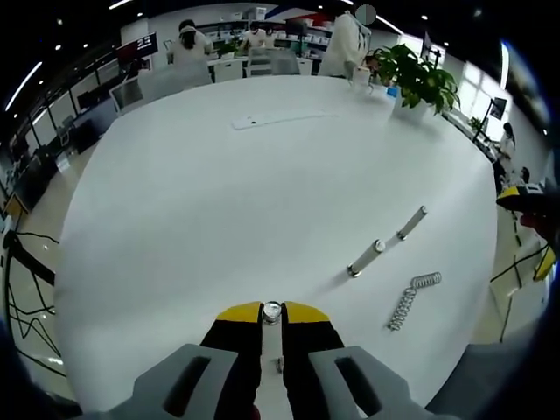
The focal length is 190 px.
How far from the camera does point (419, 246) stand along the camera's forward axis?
0.20 metres

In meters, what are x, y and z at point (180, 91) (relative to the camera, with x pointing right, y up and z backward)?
(-0.553, 0.742, -0.789)

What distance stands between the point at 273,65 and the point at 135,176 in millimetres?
2424

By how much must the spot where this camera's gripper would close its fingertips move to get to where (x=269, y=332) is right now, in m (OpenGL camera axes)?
(-0.009, -0.045, -0.031)

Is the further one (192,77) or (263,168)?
(192,77)

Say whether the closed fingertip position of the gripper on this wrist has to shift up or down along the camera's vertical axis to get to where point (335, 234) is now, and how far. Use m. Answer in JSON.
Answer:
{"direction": "up", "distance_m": 0.040}

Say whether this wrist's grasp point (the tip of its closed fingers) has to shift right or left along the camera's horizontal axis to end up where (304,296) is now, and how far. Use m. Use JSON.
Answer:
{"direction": "right", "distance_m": 0.025}

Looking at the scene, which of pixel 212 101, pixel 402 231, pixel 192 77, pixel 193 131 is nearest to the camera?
pixel 402 231

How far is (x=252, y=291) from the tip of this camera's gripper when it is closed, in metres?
0.06

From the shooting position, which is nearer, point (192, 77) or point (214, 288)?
point (214, 288)

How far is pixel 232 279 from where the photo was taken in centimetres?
17.6

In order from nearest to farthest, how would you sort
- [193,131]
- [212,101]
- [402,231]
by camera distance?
[402,231] → [193,131] → [212,101]

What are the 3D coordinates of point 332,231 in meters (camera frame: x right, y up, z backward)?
(0.069, -0.016, -0.214)

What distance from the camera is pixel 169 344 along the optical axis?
5.04 inches

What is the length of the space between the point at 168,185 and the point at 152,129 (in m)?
0.30

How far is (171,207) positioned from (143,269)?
0.09m

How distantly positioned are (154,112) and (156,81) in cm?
46.0

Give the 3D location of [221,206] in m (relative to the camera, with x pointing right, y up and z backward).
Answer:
(-0.069, 0.014, -0.231)

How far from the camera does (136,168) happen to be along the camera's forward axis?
28.6cm

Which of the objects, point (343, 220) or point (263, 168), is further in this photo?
point (263, 168)

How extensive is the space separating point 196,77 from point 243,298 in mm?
1236

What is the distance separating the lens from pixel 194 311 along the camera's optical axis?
15.3 cm

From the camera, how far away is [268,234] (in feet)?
0.68

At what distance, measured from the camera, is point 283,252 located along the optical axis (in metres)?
0.20

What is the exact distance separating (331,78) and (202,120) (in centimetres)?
97.3

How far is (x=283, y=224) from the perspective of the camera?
218 millimetres

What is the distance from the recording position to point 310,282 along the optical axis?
0.581 ft
